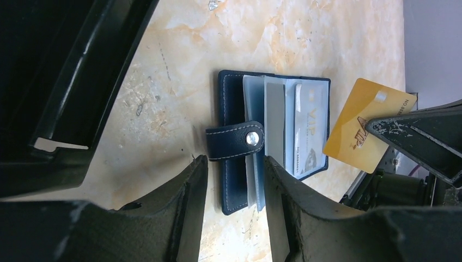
- If this photo were flipped vertically, top to bottom, would the strap located at (235, 141) be on the right or left side of the orange-yellow card located at (364, 130)?
1: right
2: left
- 2
- Suppose someone stood far beyond both objects, looking straight back toward the camera. Which would be nearer to them, the strap located at (235, 141) or the orange-yellow card located at (364, 130)?
1: the strap
2: the orange-yellow card
- 2
- Suppose the strap located at (235, 141) and the orange-yellow card located at (364, 130) trade spots. Would the strap located at (235, 141) then be the one farther left in the image?
1: yes
2: no
- 2
- If a function returns true when its first argument is nearer the camera, does `check(the orange-yellow card located at (364, 130), the strap located at (235, 141))` return true?
1: yes
2: no
- 2
